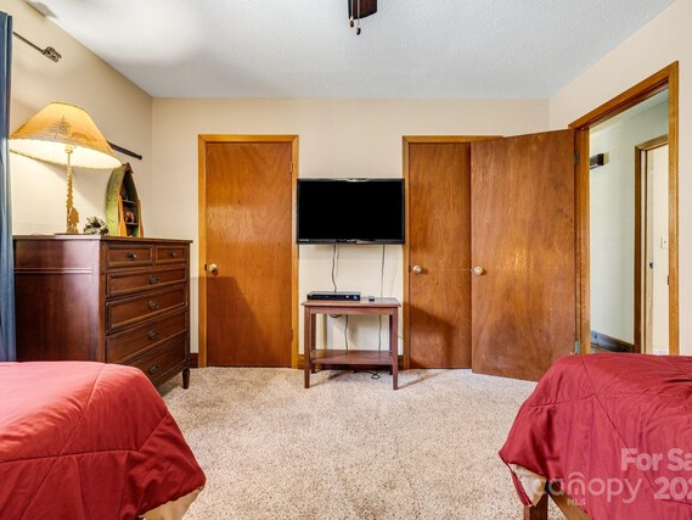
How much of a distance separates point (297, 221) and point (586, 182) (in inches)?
91.6

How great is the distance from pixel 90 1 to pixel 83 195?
3.72ft

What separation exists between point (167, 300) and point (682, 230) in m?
3.10

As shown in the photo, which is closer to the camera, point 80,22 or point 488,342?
point 80,22

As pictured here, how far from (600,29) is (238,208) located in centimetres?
289

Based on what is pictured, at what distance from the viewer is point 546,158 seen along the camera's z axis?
2704 millimetres

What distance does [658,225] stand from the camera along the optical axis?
10.3 feet

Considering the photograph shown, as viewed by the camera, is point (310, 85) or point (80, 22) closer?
point (80, 22)

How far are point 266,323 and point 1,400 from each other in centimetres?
240

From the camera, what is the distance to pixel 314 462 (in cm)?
169

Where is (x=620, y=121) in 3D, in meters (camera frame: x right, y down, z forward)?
(2.75, -1.38, 3.36)

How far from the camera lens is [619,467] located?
749 millimetres

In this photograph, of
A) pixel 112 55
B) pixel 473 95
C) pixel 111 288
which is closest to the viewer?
pixel 111 288

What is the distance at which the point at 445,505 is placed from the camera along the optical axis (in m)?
1.38

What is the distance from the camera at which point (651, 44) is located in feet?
6.53

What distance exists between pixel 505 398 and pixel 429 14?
8.25 ft

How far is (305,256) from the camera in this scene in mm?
3096

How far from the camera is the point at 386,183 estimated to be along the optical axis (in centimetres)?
283

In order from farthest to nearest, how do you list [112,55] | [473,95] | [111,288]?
[473,95]
[112,55]
[111,288]

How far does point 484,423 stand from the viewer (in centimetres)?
206

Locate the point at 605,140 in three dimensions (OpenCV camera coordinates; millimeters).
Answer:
(2818, -1295, 3660)

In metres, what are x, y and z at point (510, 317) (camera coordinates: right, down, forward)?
(1.36, 0.47, 2.80)

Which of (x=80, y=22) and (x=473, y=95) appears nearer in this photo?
(x=80, y=22)
